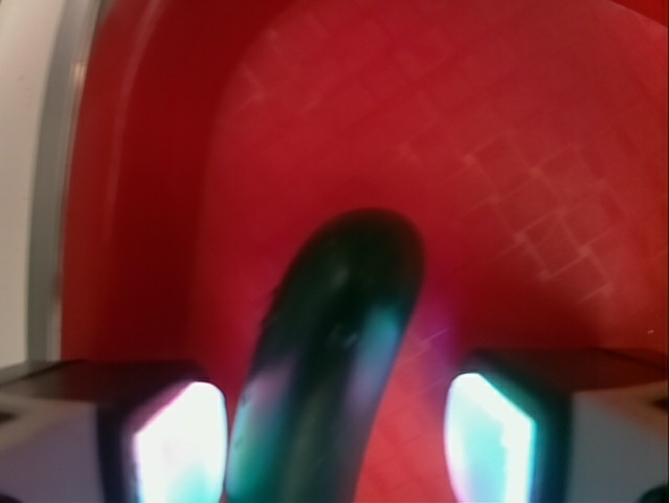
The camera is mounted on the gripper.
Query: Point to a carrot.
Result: No carrot in view, so I can't say.
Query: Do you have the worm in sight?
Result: No
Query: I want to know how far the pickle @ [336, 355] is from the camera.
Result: Approximately 60 millimeters
